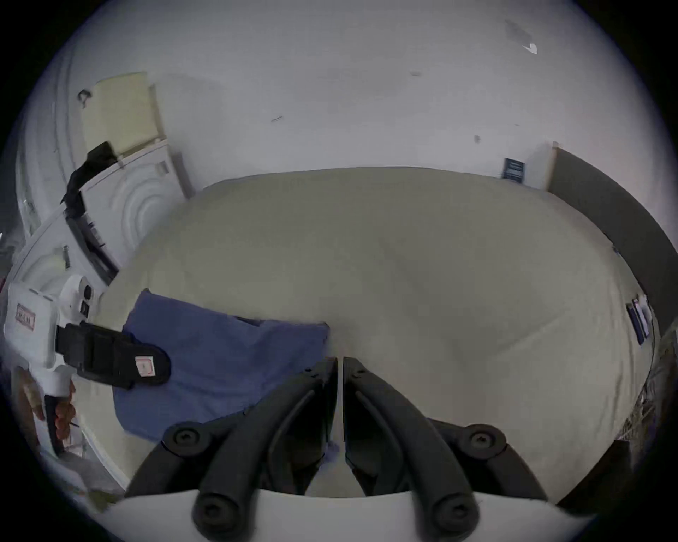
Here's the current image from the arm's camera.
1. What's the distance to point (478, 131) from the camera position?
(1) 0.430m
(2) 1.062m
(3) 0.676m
3
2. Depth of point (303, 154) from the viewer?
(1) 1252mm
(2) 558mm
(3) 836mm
3
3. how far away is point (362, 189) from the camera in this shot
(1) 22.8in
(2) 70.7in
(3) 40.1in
1
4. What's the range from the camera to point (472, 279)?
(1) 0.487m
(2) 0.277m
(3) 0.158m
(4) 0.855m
2
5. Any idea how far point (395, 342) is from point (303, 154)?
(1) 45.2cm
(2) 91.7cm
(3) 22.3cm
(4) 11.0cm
2
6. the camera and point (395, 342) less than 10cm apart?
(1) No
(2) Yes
1
